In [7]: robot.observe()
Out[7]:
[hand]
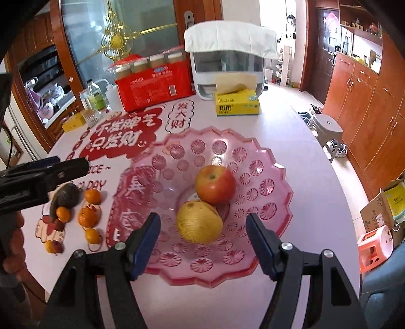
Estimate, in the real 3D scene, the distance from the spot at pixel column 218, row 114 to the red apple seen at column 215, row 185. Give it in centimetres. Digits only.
29.1
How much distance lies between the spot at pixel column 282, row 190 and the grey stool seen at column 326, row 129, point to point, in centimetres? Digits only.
113.2
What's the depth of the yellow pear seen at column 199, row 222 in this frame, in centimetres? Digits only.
19.1
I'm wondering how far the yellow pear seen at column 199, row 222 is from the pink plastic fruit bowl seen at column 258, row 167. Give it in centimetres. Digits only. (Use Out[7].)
14.4
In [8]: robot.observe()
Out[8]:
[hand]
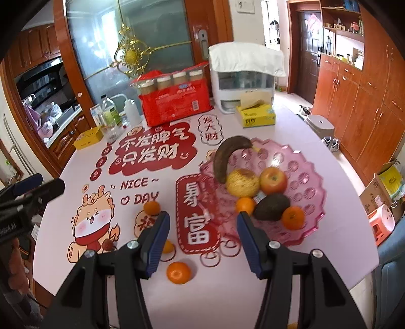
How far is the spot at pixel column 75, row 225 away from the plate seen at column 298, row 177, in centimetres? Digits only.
64.8
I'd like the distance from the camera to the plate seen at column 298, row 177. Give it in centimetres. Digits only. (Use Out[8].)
32.2
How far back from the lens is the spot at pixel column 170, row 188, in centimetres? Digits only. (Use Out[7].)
29.4
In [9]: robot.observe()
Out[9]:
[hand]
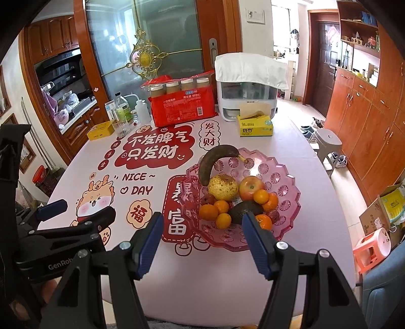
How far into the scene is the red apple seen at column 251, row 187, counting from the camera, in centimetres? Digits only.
34.8
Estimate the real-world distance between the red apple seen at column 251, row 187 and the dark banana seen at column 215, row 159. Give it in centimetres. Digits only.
11.1
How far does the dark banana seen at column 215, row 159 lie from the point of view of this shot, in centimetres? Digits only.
38.4
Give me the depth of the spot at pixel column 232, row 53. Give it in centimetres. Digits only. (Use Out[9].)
46.3
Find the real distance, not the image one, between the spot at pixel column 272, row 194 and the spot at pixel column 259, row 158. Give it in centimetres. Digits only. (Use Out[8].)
12.1
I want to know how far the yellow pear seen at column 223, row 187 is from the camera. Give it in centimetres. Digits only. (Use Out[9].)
34.7
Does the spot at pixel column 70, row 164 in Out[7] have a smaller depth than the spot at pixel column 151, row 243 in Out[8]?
No.
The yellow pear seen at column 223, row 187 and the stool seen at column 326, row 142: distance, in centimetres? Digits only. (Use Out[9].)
124.7
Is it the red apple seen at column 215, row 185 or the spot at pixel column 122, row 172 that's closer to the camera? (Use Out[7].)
red apple seen at column 215, row 185
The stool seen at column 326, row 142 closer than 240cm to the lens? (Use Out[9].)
Yes.
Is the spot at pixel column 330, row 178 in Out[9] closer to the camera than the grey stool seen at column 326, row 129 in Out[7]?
No.
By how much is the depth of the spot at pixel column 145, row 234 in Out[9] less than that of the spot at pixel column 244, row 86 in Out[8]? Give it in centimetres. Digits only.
43.3
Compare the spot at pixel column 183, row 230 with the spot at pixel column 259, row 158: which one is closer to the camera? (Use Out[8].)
spot at pixel column 183, row 230
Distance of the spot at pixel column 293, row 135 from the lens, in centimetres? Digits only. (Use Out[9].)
55.6
